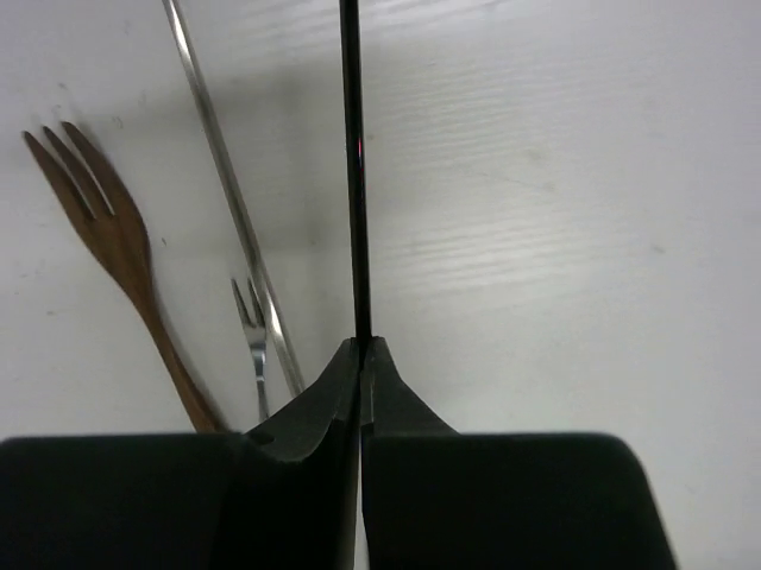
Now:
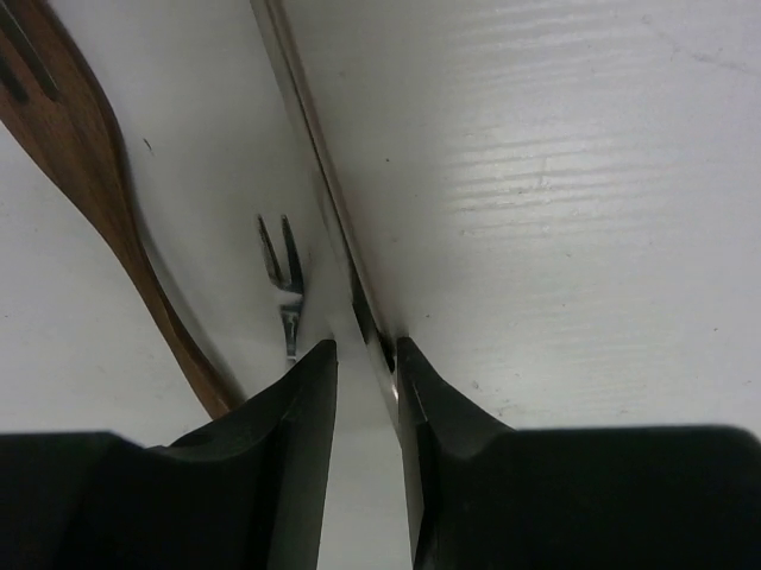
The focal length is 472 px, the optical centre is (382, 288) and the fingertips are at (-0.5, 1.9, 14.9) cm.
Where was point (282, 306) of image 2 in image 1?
[250, 345]
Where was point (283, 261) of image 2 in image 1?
[251, 311]
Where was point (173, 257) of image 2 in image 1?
[176, 316]
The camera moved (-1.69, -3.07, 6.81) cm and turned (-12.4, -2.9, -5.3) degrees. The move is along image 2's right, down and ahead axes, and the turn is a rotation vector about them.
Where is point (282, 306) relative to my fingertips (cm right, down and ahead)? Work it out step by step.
Match in image 1: (250, 345)
Lens distortion: small
With the camera's turn undone = (250, 345) rotated by (12.4, 2.9, 5.3) degrees = (276, 231)
Disparity in y = 231 - 306 = -75 px
Pixels from centre = 231 - 288 = -57 px
Depth = (focal length * move down - pixels from centre * move ahead) / disparity = (472 * (-3.07) - (-57) * 6.81) / (-75) = (-1449.04 - (-388.17)) / (-75) = -1060.87 / (-75) = 14.1 cm
Right of the camera = (x - centre x) * depth / focal length = (282 - 382) * 14.1 / 472 = -3.0 cm
Down from the camera = (y - centre y) * depth / focal length = (306 - 288) * 14.1 / 472 = 0.5 cm
From the fingertips = (right, down, depth) - fingertips = (-3.0, 0.5, 14.1) - (-0.5, 1.9, 14.9) = (-2.5, -1.4, -0.8) cm
Between the fingers? maybe
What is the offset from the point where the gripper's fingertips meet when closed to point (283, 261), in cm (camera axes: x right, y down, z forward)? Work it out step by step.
Match in image 1: (251, 311)
Lens distortion: small
With the camera's turn undone = (251, 311) rotated by (12.4, 2.9, 5.3) degrees = (278, 197)
Disparity in y = 197 - 261 = -64 px
Pixels from centre = 197 - 288 = -91 px
Depth = (focal length * move down - pixels from centre * move ahead) / disparity = (472 * (-3.07) - (-91) * 6.81) / (-64) = (-1449.04 - (-619.71)) / (-64) = -829.33 / (-64) = 13.0 cm
Right of the camera = (x - centre x) * depth / focal length = (283 - 382) * 13.0 / 472 = -2.7 cm
Down from the camera = (y - centre y) * depth / focal length = (261 - 288) * 13.0 / 472 = -0.7 cm
From the fingertips = (right, down, depth) - fingertips = (-2.7, -0.7, 13.0) - (-0.5, 1.9, 14.9) = (-2.2, -2.6, -1.9) cm
Between the fingers? no
